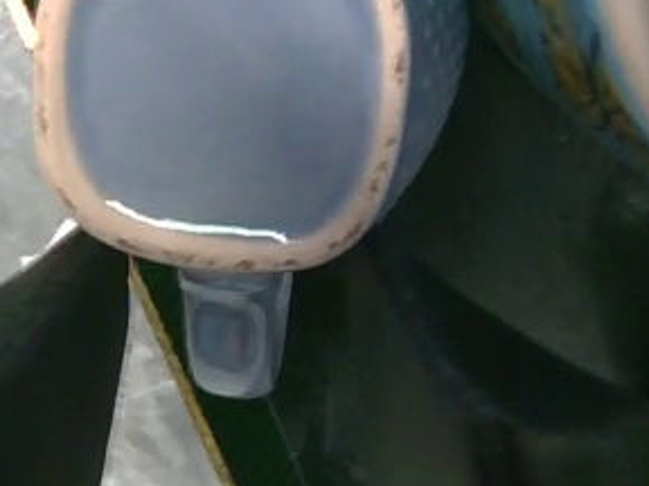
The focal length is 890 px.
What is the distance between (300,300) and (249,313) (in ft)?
0.23

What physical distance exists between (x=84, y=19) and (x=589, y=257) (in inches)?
5.29

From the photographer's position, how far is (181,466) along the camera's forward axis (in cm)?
22.2

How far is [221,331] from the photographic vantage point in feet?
0.45

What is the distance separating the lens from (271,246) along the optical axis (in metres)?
0.10

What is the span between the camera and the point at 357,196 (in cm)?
9.9

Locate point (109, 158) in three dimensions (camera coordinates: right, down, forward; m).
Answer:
(-0.025, -0.010, 0.100)

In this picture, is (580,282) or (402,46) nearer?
(402,46)

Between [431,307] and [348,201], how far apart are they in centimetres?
1.6

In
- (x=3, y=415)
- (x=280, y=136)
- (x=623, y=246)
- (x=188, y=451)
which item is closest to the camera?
(x=3, y=415)

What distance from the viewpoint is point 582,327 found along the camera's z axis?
20.2 cm

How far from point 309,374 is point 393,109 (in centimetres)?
12.1

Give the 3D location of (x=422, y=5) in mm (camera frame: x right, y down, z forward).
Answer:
(11, -28, 101)

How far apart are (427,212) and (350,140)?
100 mm

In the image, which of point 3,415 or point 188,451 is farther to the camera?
point 188,451

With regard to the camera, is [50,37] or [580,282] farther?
[580,282]

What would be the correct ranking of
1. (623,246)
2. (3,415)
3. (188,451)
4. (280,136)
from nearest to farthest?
(3,415) → (280,136) → (623,246) → (188,451)

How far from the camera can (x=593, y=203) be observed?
192 mm

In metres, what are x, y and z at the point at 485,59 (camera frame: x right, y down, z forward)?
(0.033, -0.038, 0.183)

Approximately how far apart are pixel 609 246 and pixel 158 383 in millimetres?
107

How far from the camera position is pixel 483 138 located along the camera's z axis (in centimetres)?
18.9

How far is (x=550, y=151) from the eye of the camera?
0.619 ft

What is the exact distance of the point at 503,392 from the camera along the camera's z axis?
0.255ft
